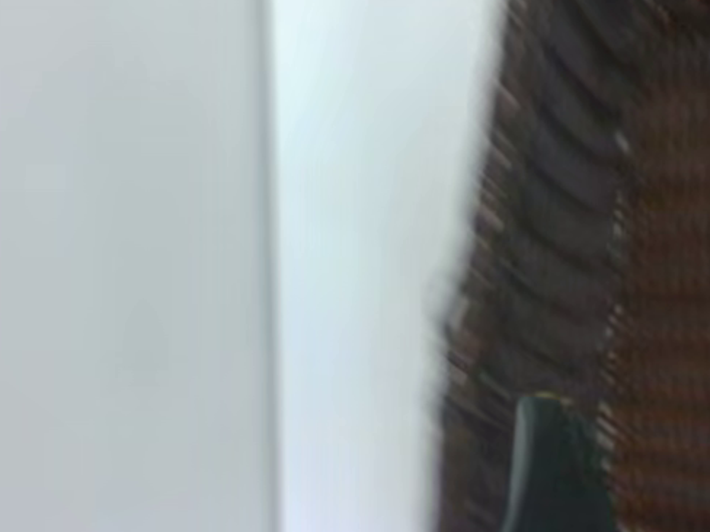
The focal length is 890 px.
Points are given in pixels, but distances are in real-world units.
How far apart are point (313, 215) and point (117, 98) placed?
0.16 metres

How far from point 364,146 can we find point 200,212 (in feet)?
0.43

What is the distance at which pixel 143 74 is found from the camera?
0.62 meters

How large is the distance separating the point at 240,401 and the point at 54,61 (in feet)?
0.92

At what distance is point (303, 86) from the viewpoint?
0.67 meters

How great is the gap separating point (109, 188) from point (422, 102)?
217 millimetres

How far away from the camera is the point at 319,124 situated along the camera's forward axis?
662 mm

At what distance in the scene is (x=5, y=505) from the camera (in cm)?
52.9

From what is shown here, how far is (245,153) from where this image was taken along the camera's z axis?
694 mm

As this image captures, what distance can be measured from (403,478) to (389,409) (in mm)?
47

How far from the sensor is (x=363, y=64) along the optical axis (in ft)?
2.10

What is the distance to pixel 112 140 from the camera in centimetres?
59.5

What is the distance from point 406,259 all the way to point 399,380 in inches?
3.28

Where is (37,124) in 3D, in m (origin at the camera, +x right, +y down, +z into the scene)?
(-0.192, -0.086, 0.548)

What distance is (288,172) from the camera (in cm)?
67.7

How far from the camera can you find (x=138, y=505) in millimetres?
610

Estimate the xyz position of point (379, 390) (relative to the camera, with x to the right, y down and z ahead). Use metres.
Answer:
(0.017, 0.087, 0.623)

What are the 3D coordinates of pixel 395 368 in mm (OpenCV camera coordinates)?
(28, 71, 616)
